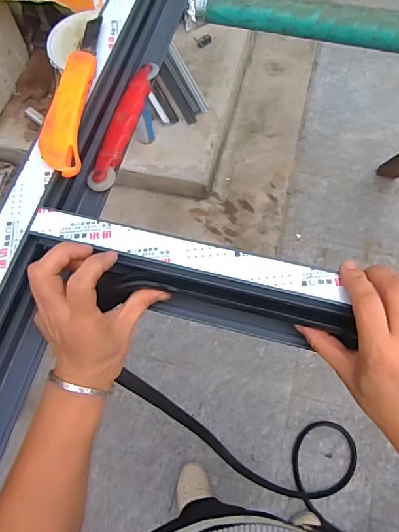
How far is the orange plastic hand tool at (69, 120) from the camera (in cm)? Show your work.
Edge pixels: (80, 49), (61, 175)
Real size across the line of sight ≈ 12.6 cm
Apparent size = √((80 − 61)² + (175 − 49)²) = 127 px
Focal length ≈ 410 px
Depth = focal length × real size ÷ apparent size = 410 × 12.6 ÷ 127 = 40.7 cm
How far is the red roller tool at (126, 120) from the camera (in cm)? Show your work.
Edge pixels: (149, 63), (96, 192)
Real size across the line of sight ≈ 16.7 cm
Apparent size = √((149 − 96)² + (192 − 63)²) = 139 px
Depth = focal length × real size ÷ apparent size = 410 × 16.7 ÷ 139 = 49.3 cm
